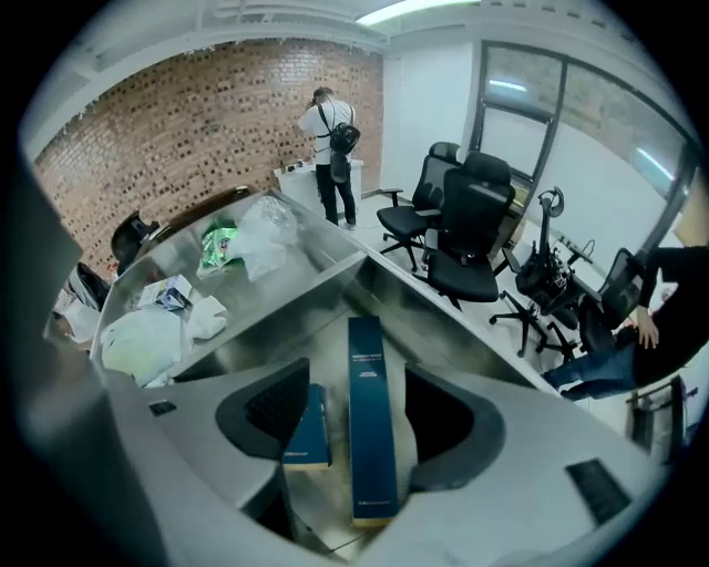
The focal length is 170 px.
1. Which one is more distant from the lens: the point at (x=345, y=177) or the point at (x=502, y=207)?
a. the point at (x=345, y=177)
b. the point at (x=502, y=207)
a.
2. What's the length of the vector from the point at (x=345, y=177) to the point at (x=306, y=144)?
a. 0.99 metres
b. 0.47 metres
a.
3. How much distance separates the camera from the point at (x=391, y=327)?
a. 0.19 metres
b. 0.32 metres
a.
